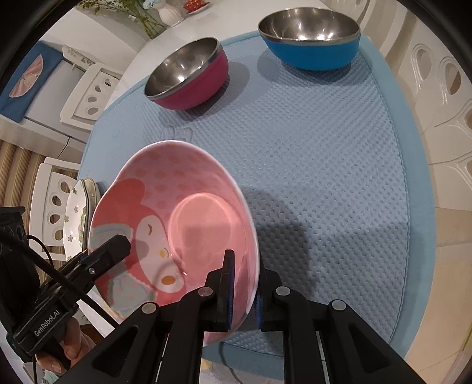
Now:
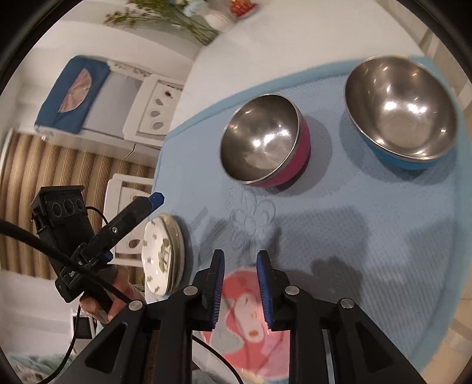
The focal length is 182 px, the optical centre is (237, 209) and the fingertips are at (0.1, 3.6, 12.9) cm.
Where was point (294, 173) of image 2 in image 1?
[212, 94]
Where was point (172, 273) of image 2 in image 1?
[87, 235]
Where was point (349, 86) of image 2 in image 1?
[264, 21]
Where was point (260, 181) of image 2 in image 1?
[176, 87]
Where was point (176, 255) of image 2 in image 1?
[91, 213]
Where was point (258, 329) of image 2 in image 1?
[173, 274]
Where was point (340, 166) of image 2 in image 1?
[257, 84]
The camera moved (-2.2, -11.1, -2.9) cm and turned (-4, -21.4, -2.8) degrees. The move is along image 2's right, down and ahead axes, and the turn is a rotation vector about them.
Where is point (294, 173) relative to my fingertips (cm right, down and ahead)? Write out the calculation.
In image 1: (212, 94)
Lens distortion: too large to triangulate
Estimated depth ≈ 19.3 cm
Right of the camera ≈ 6.4 cm
Down from the camera ≈ -4.0 cm
Offset = (right, down, depth) - fingertips = (6.4, -4.0, 19.3) - (0.1, 3.6, 12.9) = (6.3, -7.6, 6.4) cm
Between the fingers? no
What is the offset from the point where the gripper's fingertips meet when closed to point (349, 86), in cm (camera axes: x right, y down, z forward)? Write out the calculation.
In image 1: (264, 21)
Lens distortion: too large to triangulate
Estimated depth ≈ 11.7 cm
Right of the camera ≈ 10.5 cm
Down from the camera ≈ -11.6 cm
Offset = (right, down, depth) - fingertips = (10.5, -11.6, 11.7) - (0.1, 3.6, 12.9) = (10.4, -15.2, -1.2) cm
Between the fingers? no
